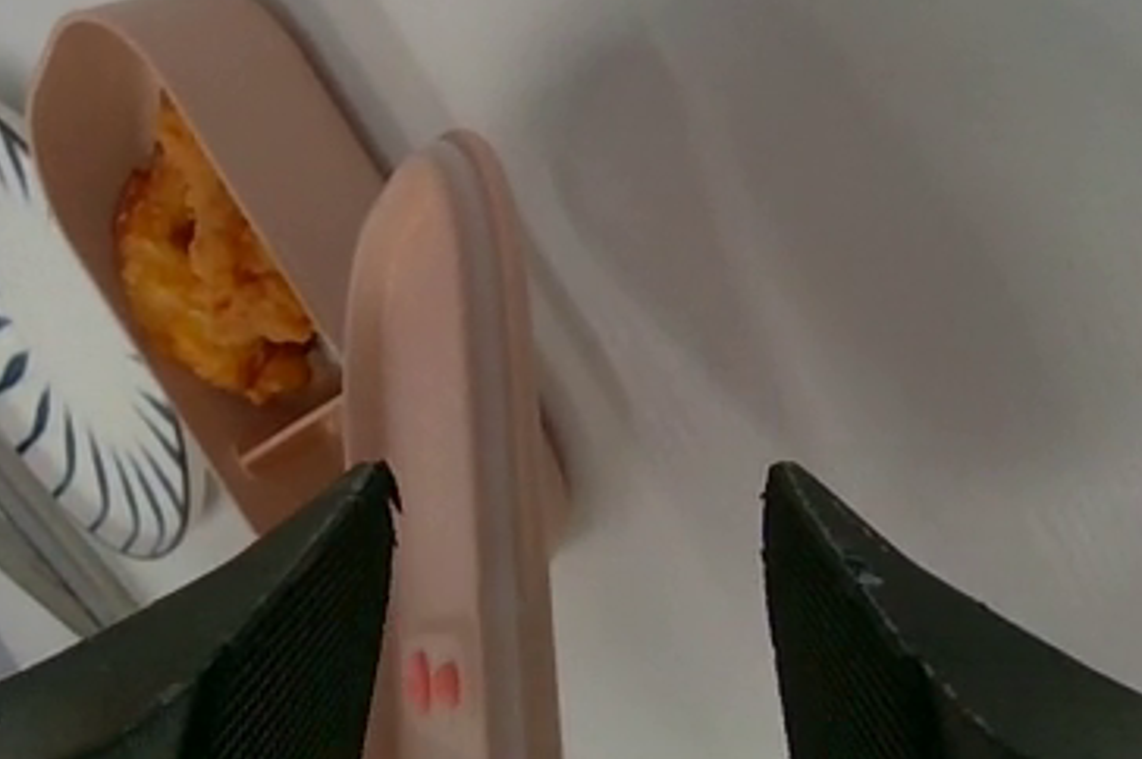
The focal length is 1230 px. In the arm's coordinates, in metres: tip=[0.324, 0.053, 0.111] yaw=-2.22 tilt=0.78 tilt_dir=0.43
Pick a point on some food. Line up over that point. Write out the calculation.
Food: pixel (214, 308)
Spot straight below the gripper: (952, 207)
Offset right in the image ≈ -0.169 m
Offset up in the image ≈ -0.067 m
Image right, in the arm's axes = (cos(yaw), sin(yaw)) = (cos(-2.22), sin(-2.22)) = (-0.605, -0.797)
Image up, in the arm's axes = (-sin(yaw), cos(yaw)) = (0.797, -0.605)
Move = offset right · image right + offset up · image up = -0.169 · (-0.605, -0.797) + (-0.067) · (0.797, -0.605) = (0.049, 0.175) m
Target = tip + move = (0.324, 0.053) + (0.049, 0.175) = (0.373, 0.228) m
Length of the move = √(0.049² + 0.175²) = 0.182 m
Lined up to begin with (within 0.02 m)? 0.182 ≥ 0.02, so no
